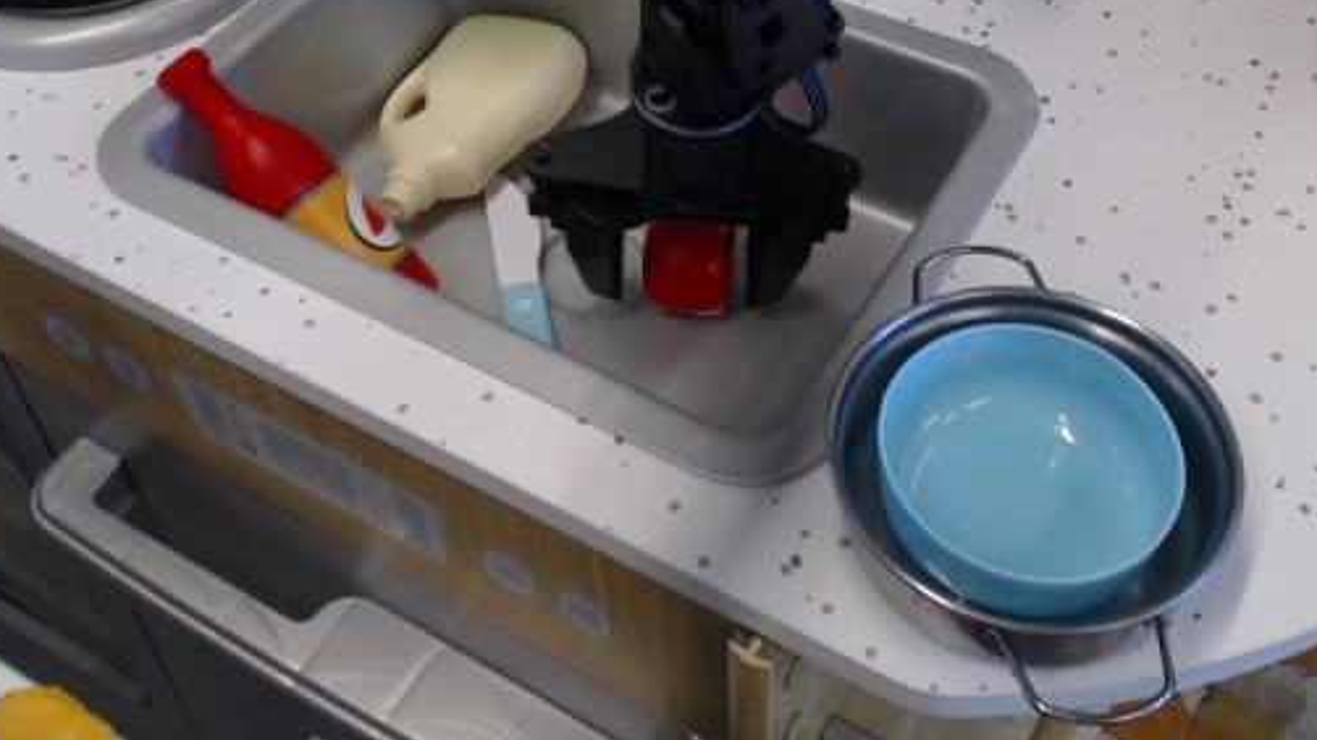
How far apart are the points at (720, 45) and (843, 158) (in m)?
0.091
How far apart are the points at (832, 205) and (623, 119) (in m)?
0.071
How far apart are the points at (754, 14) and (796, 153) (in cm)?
10.3
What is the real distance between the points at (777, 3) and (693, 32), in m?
0.027
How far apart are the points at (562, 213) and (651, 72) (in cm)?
7.7
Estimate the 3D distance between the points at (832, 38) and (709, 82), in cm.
3.8
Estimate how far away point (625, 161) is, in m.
0.480
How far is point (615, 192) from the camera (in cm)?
49.5
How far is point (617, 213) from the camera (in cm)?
49.7
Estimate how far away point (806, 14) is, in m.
0.410
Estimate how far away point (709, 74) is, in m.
0.415
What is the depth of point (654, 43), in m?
0.428
